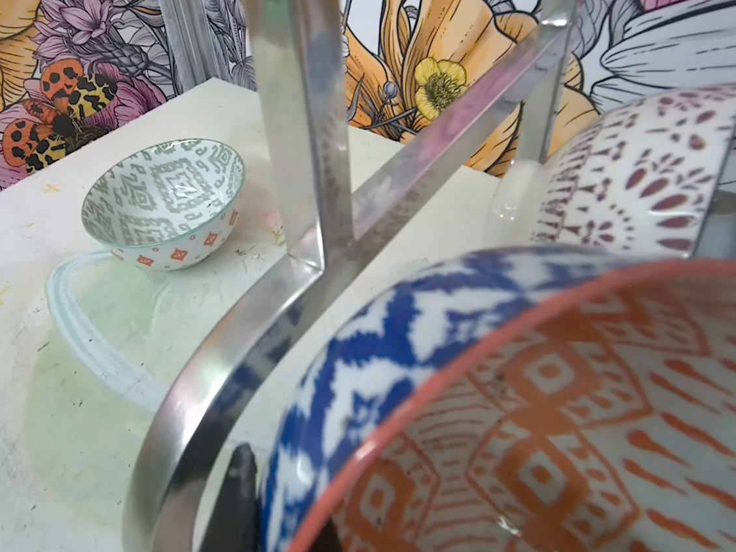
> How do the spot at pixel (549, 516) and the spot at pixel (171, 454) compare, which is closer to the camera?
spot at pixel (171, 454)
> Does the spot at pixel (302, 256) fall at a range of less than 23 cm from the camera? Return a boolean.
true
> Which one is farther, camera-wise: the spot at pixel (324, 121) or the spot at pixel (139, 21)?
spot at pixel (139, 21)
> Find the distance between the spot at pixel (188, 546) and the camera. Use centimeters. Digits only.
10
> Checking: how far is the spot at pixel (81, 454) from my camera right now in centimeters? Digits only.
22
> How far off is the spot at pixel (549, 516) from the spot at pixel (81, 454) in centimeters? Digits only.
22
